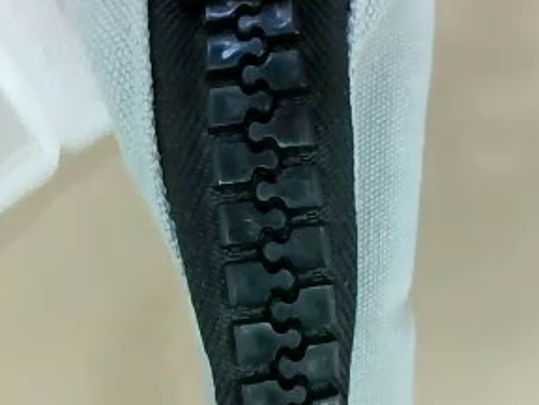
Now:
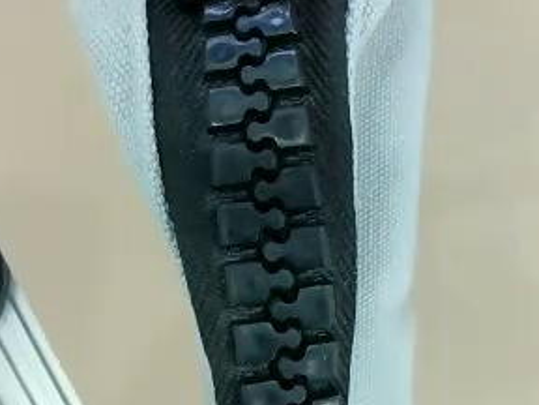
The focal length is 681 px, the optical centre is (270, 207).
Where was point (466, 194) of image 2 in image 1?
out of view
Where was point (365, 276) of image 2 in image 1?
on the gripper
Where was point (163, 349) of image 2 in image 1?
out of view
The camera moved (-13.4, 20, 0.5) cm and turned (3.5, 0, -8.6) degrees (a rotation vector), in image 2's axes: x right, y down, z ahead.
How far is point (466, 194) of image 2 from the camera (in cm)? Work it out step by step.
Same point in image 1: out of view, so can't triangulate
Depth by eye ≈ 35.6 cm
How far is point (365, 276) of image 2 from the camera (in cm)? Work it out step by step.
Same point in image 1: it moves with the camera, so can't triangulate
Depth by eye ≈ 11.0 cm
